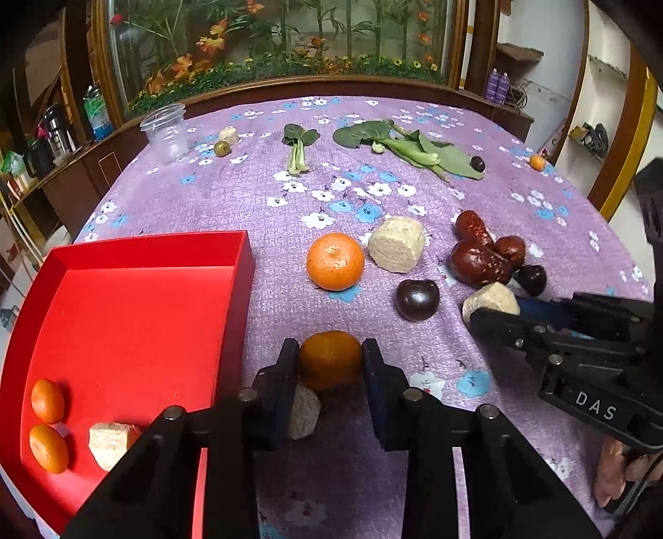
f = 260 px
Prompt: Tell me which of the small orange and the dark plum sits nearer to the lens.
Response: The small orange.

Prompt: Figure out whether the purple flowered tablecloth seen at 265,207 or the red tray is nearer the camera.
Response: The red tray.

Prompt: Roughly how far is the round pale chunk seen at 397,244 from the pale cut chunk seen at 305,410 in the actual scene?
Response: 112 mm.

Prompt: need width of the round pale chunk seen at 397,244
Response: 35 mm.

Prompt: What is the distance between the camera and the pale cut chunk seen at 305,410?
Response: 104 mm.

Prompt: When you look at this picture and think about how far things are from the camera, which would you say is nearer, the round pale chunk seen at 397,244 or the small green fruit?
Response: The round pale chunk.

